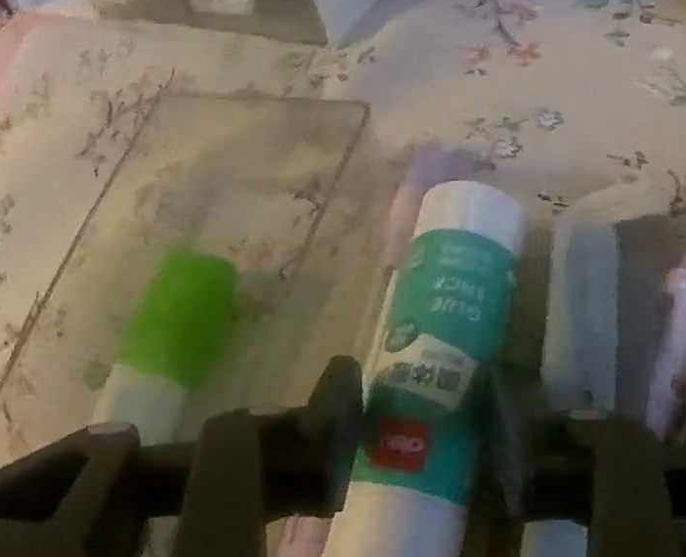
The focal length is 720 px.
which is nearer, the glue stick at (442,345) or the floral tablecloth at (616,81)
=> The glue stick is nearer.
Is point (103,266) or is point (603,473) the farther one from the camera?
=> Point (103,266), I'd say.
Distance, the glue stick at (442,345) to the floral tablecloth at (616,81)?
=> 0.133m
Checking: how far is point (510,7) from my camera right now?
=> Point (510,7) sits about 0.239m away.
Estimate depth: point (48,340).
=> 0.230m, roughly.
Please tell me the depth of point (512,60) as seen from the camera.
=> 0.237m or so.
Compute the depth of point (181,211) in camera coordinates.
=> Maybe 0.242m.
